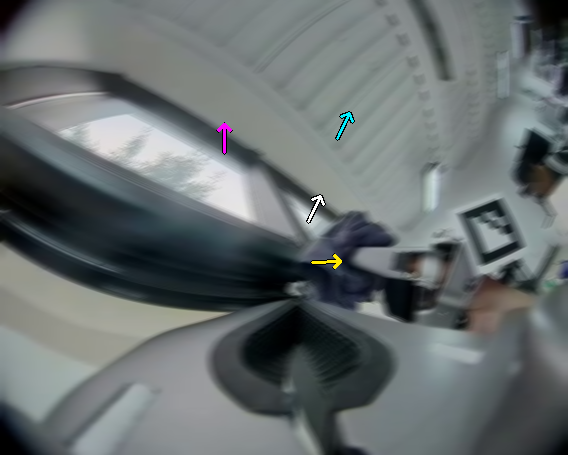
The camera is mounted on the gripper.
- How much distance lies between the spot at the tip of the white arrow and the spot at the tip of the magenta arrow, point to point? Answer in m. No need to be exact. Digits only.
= 0.92
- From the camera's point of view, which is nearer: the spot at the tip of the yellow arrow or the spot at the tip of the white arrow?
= spot at the tip of the yellow arrow
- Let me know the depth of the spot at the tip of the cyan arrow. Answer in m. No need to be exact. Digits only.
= 1.08
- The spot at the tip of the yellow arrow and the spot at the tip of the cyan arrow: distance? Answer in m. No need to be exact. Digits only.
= 1.48
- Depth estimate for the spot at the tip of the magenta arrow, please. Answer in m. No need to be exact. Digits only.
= 0.75
